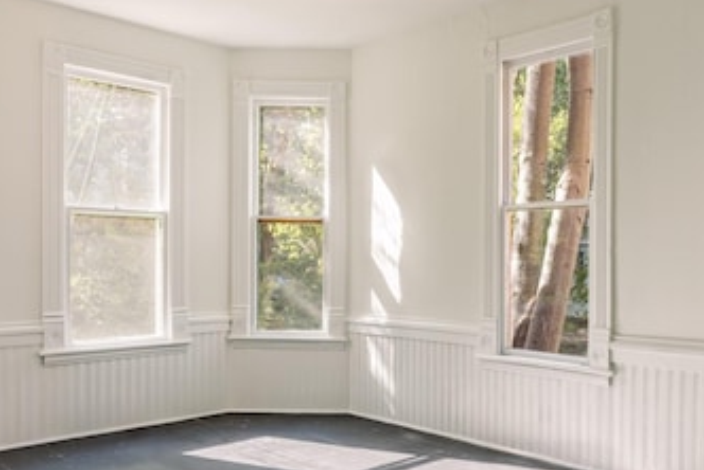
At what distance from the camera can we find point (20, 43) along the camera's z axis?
5096 mm

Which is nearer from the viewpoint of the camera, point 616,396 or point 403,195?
point 616,396

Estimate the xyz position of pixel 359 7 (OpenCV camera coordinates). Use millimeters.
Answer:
(75, -1574, 5010)

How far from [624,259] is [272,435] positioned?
2.80 m

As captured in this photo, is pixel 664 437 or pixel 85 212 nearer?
pixel 664 437

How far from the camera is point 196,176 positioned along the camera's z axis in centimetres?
589

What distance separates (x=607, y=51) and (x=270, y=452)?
3309mm

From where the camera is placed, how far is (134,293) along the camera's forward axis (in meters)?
5.64

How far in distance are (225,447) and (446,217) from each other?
7.23 feet

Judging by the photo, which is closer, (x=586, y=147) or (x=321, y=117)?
(x=586, y=147)

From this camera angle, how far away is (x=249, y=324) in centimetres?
600

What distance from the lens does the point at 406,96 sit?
5473mm

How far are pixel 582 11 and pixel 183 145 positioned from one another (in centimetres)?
318

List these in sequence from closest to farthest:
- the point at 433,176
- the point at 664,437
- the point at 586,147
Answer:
the point at 664,437 < the point at 586,147 < the point at 433,176

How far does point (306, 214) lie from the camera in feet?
19.7

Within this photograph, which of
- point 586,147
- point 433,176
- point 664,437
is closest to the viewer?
point 664,437

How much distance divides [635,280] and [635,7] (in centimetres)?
158

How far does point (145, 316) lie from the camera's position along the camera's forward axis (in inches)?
224

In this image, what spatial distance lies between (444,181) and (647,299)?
1.82 meters

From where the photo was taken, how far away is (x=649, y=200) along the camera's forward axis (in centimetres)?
384

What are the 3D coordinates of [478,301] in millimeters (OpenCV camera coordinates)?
(896, 471, 4879)

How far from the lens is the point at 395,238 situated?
5.53 m

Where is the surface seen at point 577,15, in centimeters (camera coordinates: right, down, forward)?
(140, -135, 426)
